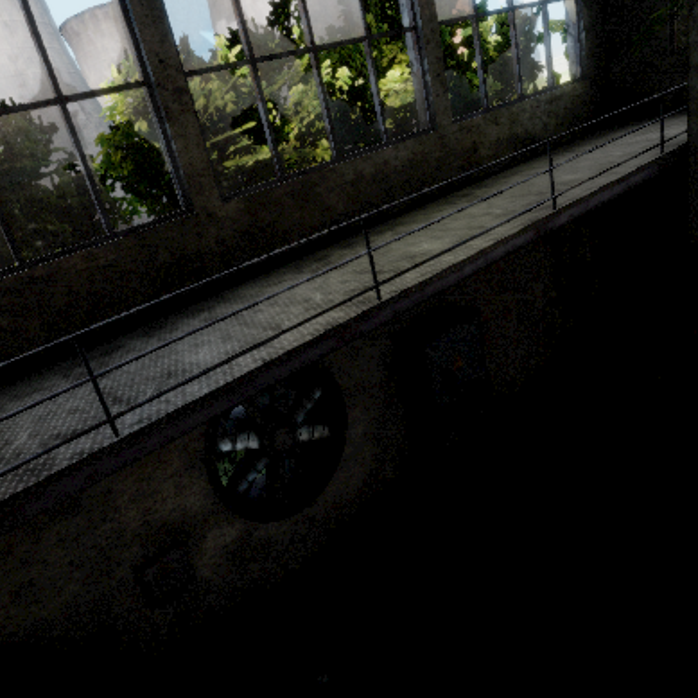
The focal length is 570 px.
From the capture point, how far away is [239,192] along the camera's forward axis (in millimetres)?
6549

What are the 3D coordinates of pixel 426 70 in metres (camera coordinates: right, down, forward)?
(0.98, -3.77, 8.35)

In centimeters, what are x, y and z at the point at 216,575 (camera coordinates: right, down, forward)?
(-166, 280, 676)

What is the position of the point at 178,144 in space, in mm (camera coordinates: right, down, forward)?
(-1801, -2108, 5916)

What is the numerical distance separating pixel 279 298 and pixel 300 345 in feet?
4.98

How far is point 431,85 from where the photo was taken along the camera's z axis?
27.5ft

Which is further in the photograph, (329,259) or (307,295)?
(329,259)

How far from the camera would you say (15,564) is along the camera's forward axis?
202 inches

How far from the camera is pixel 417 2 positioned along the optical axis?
26.4 ft

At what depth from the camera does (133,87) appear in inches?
221

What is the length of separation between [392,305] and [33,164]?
17.1 metres

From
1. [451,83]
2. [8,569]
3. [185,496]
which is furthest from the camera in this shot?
[451,83]

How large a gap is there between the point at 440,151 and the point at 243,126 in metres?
5.42

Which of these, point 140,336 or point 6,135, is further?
point 6,135

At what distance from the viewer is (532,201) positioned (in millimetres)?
6860

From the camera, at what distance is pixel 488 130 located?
30.7ft

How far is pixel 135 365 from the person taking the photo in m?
4.58

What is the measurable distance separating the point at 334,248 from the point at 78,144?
3151mm

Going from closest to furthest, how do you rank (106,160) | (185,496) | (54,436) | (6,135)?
(54,436) < (185,496) < (106,160) < (6,135)

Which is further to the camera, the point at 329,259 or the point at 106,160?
the point at 106,160

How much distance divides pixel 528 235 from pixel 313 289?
7.32 ft

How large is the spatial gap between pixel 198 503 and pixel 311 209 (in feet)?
12.5

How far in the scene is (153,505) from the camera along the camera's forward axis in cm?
609
